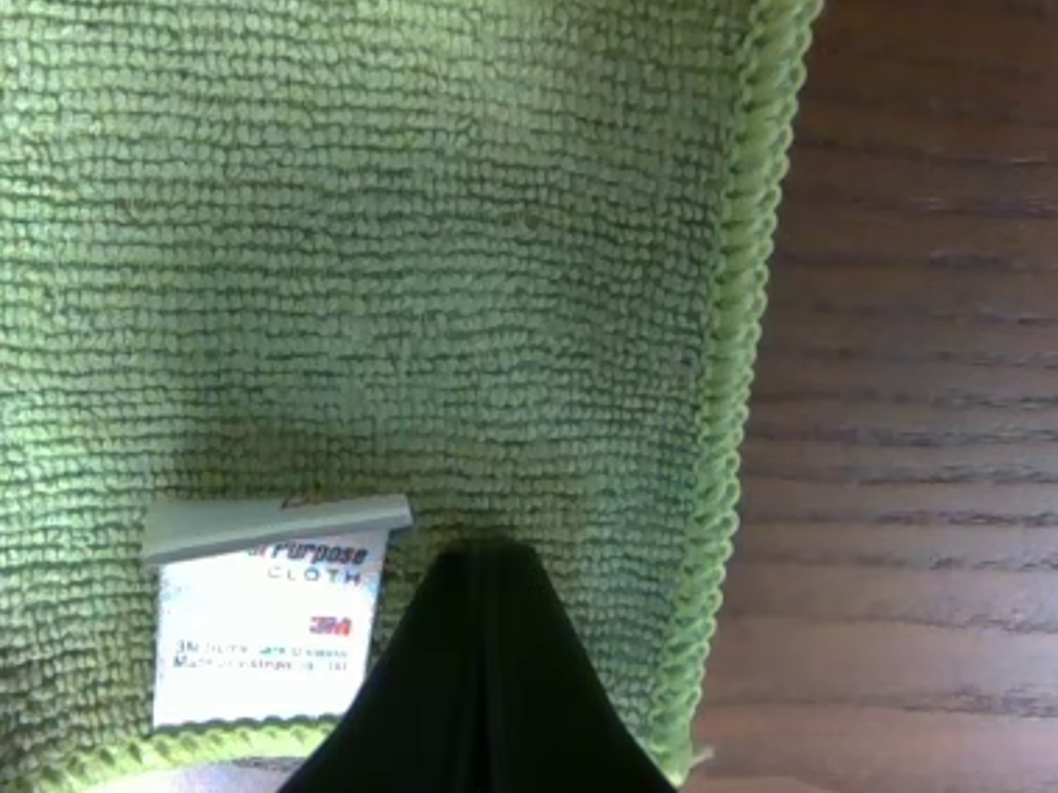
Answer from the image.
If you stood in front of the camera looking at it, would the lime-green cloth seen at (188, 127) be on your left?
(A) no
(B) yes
A
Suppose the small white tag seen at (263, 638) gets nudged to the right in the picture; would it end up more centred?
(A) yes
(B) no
A
